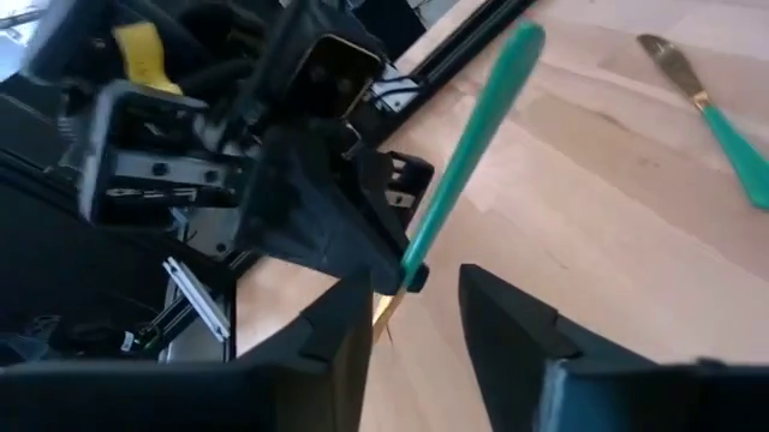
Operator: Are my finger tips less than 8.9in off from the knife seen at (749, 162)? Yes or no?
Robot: no
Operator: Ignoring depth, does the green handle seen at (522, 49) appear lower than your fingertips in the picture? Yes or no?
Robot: no
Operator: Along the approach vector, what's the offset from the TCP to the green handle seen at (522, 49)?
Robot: approx. 1.3in
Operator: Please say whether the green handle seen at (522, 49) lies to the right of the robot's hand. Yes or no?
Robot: yes
